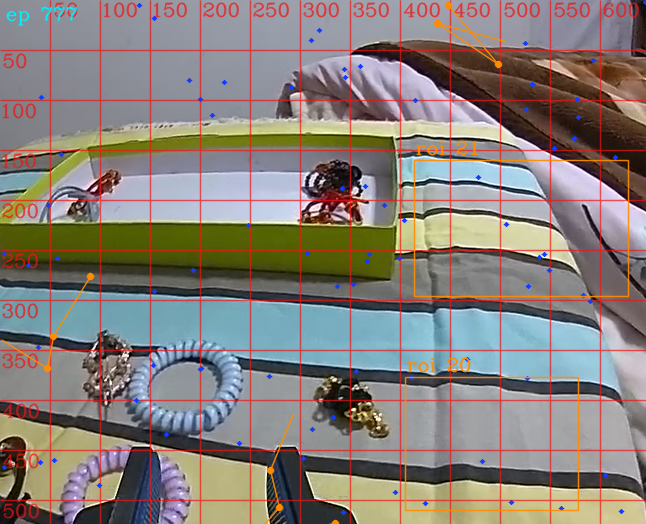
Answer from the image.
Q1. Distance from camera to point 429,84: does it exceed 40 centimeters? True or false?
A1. True

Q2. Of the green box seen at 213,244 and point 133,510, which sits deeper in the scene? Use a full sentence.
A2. Looking at the green box seen at 213,244 and point 133,510, the one further back is the green box seen at 213,244.

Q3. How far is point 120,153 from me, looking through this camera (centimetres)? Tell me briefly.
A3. The camera sees point 120,153 at a depth of 43.4 centimeters.

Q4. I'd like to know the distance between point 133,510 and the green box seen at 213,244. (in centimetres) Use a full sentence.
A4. The distance from point 133,510 to the green box seen at 213,244 is 22.2 centimeters.

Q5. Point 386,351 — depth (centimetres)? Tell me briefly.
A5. The z-distance from the camera to point 386,351 is 24.6 centimeters.

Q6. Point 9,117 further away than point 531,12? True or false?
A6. False

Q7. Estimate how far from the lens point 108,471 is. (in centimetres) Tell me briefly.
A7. The depth of point 108,471 is 18.5 centimeters.

